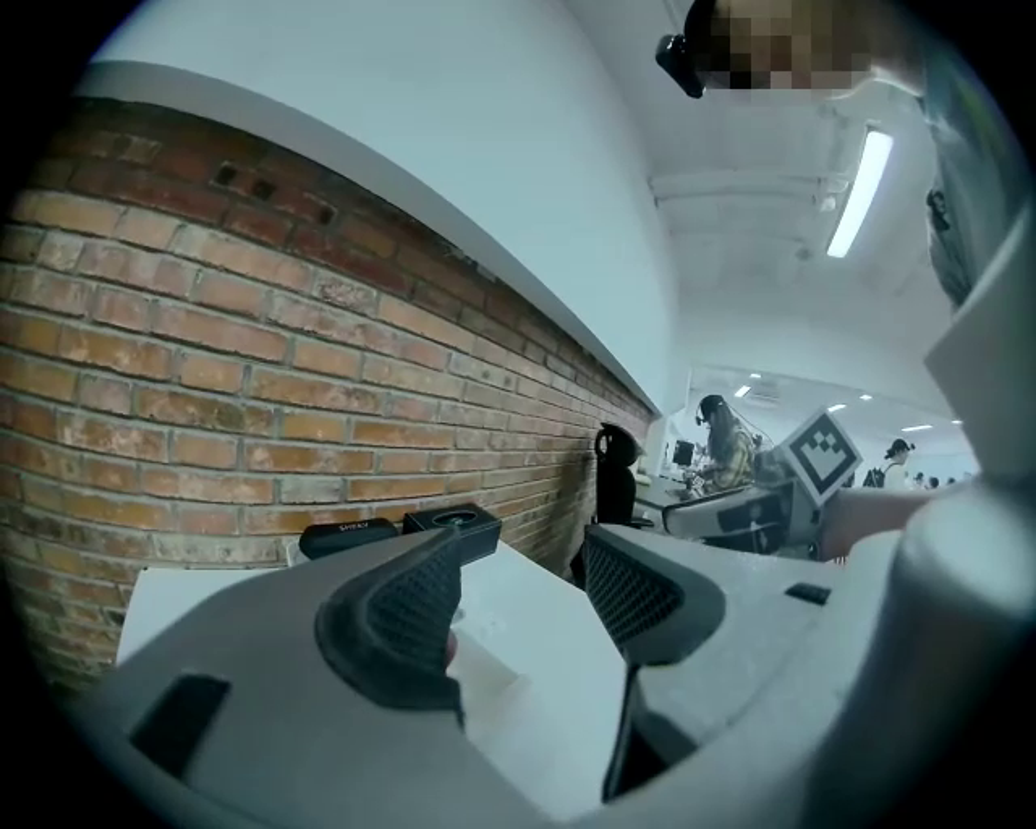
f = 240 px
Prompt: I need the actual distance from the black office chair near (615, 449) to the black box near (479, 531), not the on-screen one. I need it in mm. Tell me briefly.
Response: Roughly 706 millimeters in a straight line.

